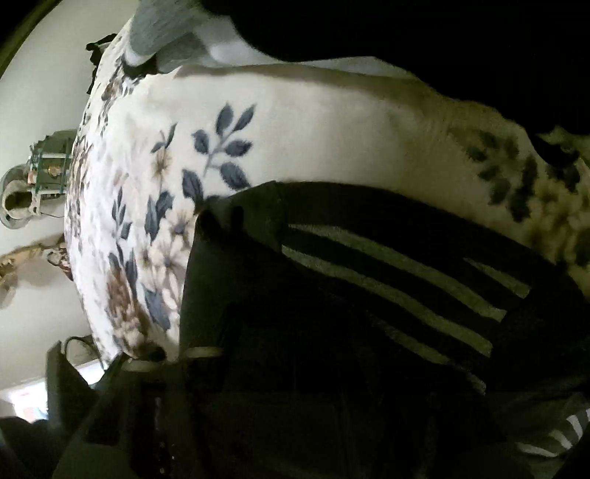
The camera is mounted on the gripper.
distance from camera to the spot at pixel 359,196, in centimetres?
In camera coordinates, the spot at pixel 359,196 has a depth of 9.0 centimetres.
